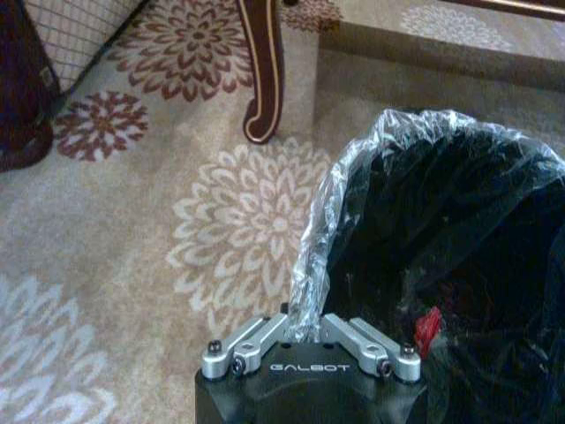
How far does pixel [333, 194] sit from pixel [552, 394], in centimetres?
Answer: about 19.7 centimetres
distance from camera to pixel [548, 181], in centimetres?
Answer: about 18.9 centimetres
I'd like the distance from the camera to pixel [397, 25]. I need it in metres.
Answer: about 1.151 metres
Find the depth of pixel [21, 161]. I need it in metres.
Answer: about 0.599 metres
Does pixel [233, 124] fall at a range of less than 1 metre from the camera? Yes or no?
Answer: yes
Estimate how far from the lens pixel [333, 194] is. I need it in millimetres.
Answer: about 179 millimetres
